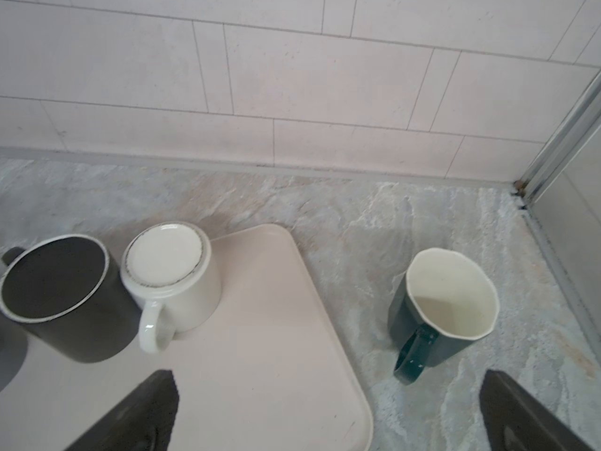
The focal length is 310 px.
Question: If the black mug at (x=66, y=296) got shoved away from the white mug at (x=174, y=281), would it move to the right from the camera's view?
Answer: no

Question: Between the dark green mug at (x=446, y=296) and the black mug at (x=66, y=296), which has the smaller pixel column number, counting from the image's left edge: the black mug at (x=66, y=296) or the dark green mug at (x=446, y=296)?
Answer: the black mug

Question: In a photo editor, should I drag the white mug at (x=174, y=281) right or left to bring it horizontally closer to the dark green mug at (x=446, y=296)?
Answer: right

